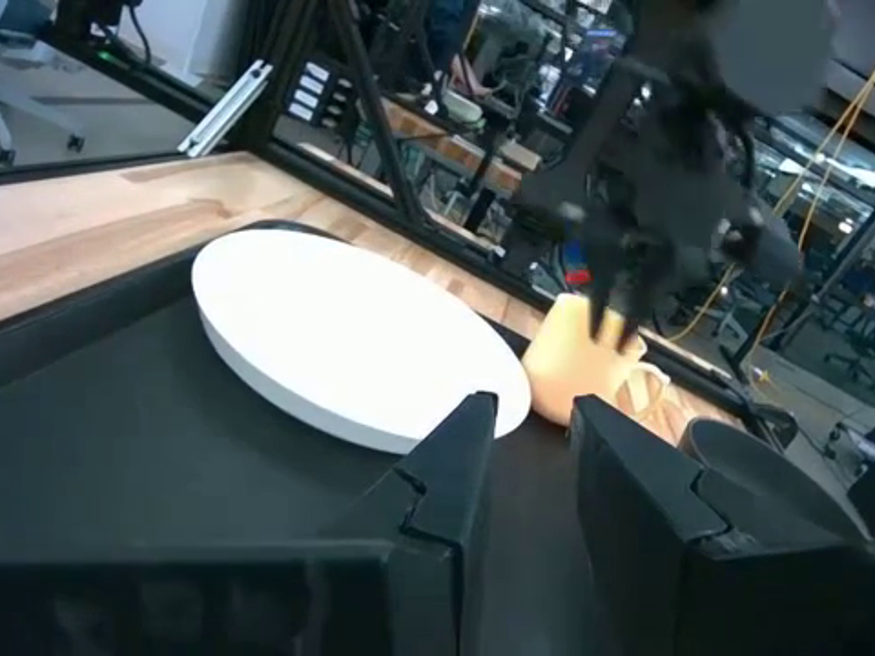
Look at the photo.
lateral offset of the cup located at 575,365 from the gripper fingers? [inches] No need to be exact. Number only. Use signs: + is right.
+2
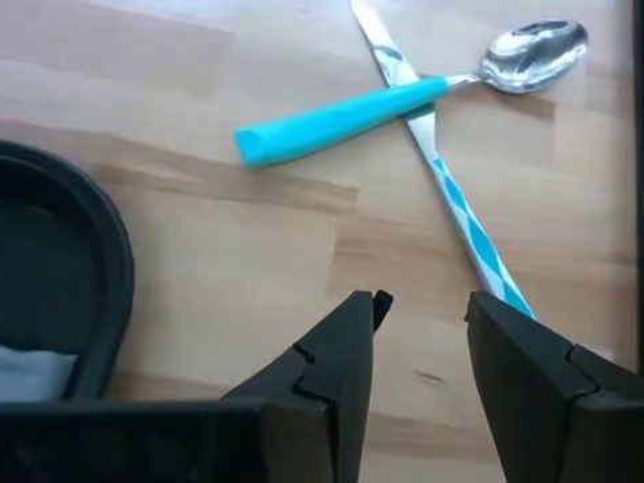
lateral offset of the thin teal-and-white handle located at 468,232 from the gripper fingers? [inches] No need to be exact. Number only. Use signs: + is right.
+1
